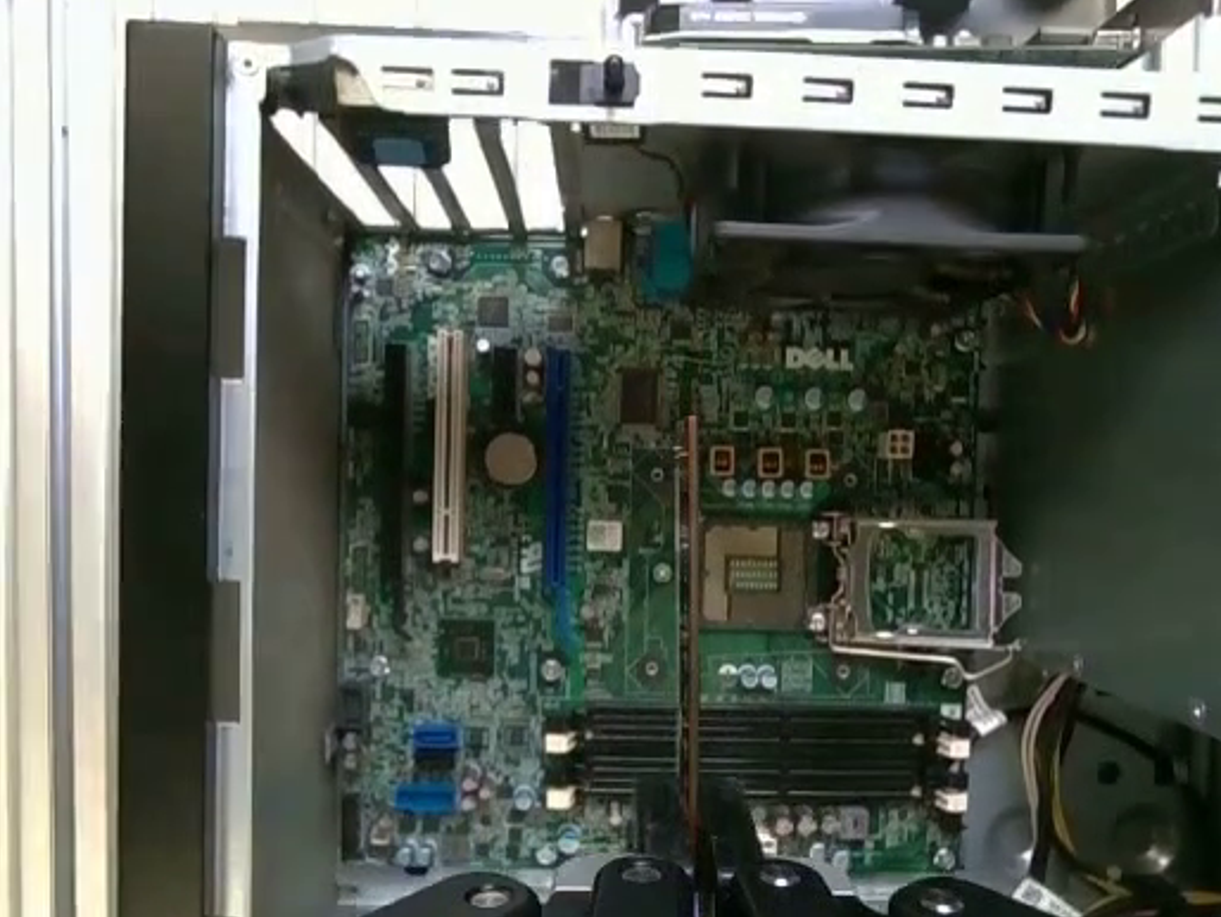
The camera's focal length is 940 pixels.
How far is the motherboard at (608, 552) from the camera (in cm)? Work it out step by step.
Physical span ≈ 24.5 cm
Edge pixels: (342, 550), (991, 557)
Apparent span = √((991 − 342)² + (557 − 550)²) = 649 px
Distance = focal length × physical span ÷ apparent span = 940 × 24.5 ÷ 649 = 35.5 cm
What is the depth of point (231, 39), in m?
0.204
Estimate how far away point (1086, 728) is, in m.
0.382
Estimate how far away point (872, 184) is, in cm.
22.1
